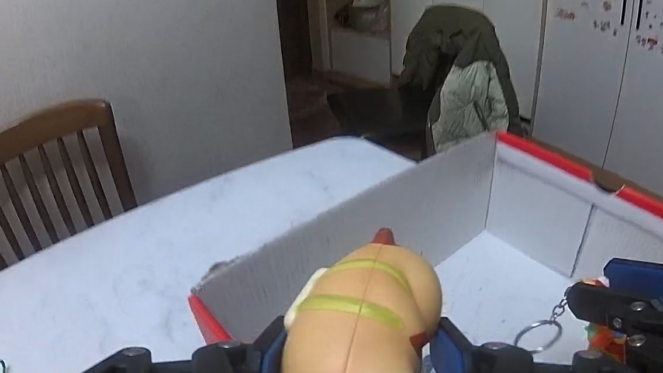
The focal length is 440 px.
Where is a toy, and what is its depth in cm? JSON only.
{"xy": [363, 317], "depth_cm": 11.7}
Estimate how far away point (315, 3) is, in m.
2.747
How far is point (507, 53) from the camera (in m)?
1.891
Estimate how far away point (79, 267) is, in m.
0.383
